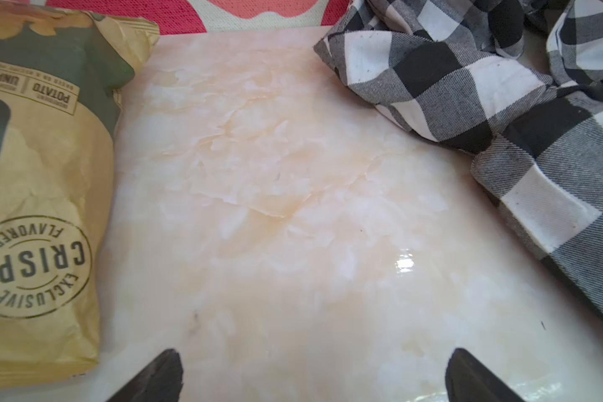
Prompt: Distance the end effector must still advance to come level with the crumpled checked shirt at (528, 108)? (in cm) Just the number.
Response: 11.9

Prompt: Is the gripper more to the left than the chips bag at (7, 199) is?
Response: no

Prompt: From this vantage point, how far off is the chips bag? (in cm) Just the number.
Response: 13.2

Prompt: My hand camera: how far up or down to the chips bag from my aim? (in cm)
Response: up: 3.0

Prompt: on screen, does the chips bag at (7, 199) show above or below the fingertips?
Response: above

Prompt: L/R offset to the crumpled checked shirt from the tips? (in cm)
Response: right: 13.1

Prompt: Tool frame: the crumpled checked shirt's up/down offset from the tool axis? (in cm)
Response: up: 5.9

